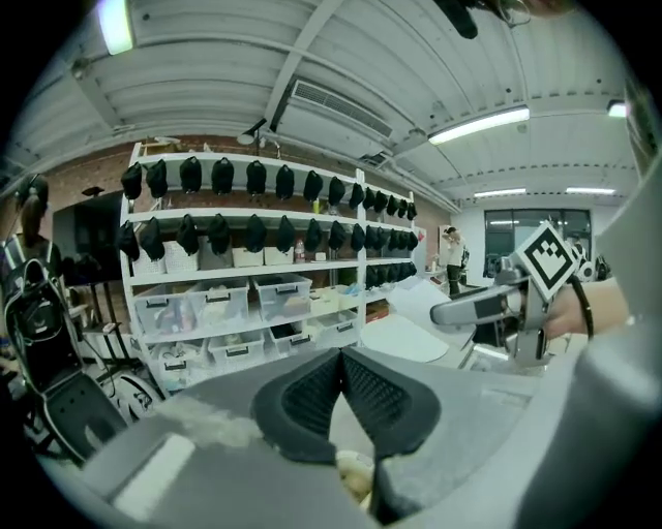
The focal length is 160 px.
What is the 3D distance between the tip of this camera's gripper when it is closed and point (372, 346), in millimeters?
728

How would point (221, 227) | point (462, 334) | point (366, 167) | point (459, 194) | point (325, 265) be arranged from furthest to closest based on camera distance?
point (459, 194)
point (366, 167)
point (325, 265)
point (221, 227)
point (462, 334)

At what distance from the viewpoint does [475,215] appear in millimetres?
3912

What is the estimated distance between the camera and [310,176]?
1162 millimetres

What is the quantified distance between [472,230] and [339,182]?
17.107ft

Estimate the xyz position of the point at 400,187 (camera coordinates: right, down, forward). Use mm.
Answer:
(1346, -1843, 2954)

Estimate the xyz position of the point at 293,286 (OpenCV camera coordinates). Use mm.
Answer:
(-338, 99, 1169)

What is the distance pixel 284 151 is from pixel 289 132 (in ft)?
0.823

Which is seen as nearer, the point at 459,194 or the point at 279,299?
the point at 279,299

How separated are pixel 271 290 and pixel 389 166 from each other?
8.461 ft

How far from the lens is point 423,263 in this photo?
8.088 feet

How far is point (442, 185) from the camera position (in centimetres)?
317.9

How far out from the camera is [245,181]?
1.276m

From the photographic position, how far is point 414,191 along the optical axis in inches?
122.26

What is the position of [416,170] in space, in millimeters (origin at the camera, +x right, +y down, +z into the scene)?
(1726, -2263, 2862)

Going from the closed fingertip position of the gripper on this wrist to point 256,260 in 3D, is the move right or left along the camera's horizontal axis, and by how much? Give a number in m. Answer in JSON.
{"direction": "left", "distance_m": 0.661}

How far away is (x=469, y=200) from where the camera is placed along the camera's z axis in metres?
3.901

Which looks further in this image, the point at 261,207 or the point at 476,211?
the point at 476,211

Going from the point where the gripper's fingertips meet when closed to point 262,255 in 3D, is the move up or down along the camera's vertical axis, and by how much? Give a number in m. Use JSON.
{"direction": "up", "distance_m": 0.201}

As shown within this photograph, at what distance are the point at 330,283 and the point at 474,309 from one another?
6.659ft

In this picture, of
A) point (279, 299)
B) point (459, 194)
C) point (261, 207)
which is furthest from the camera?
point (459, 194)

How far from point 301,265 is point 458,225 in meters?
5.625

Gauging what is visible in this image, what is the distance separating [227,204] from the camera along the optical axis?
4.535ft

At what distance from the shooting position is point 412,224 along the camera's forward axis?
2.082m

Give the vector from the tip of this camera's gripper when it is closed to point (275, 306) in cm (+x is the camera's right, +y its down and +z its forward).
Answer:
(-48.3, 19.8, 103.7)

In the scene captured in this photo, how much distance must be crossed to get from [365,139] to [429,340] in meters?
2.236

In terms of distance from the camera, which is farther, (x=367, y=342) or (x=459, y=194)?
(x=459, y=194)
